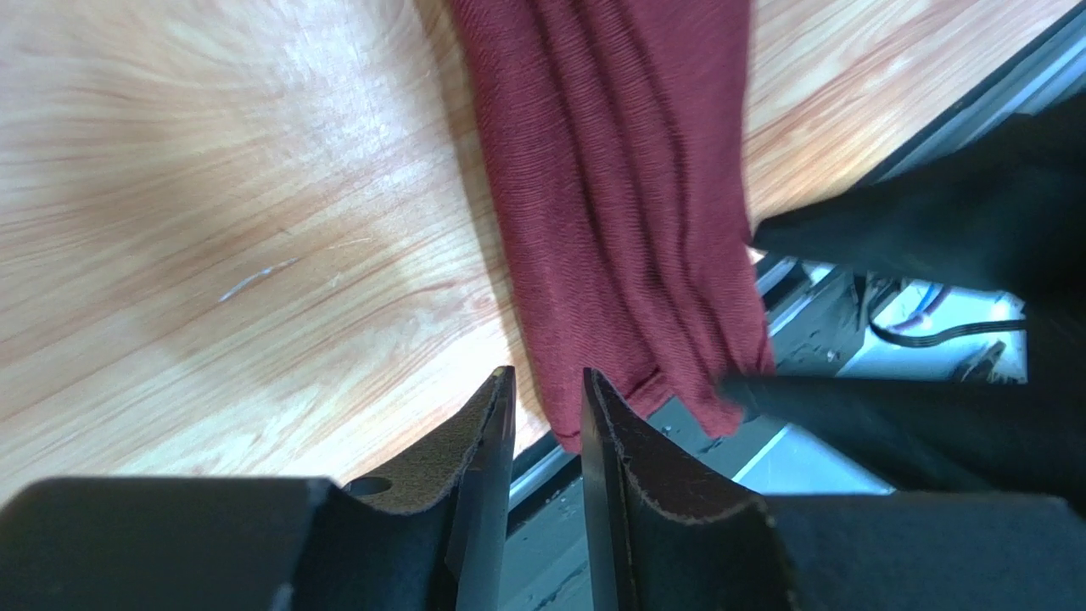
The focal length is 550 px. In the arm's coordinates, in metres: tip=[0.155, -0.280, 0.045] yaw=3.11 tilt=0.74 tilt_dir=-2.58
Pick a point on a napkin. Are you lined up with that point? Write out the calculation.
Napkin: at (624, 191)
Going straight down, the gripper lands at: (477, 325)
Gap right in the image: about 0.045 m
Gap up in the image: about 0.040 m
Image right, in the arm's axes = (cos(yaw), sin(yaw)) = (cos(3.11), sin(3.11)) = (-1.000, 0.032)
Image up, in the arm's axes = (-sin(yaw), cos(yaw)) = (-0.032, -1.000)
Move = gap right * image right + gap up * image up = 0.045 * (-1.000, 0.032) + 0.040 * (-0.032, -1.000) = (-0.046, -0.039) m
Goal = tip + move = (0.155, -0.280) + (-0.046, -0.039) = (0.109, -0.319) m
Distance to move = sqrt((-0.046)^2 + (-0.039)^2) = 0.060 m
Lined up (within 0.02 m)? 0.060 >= 0.02, so no
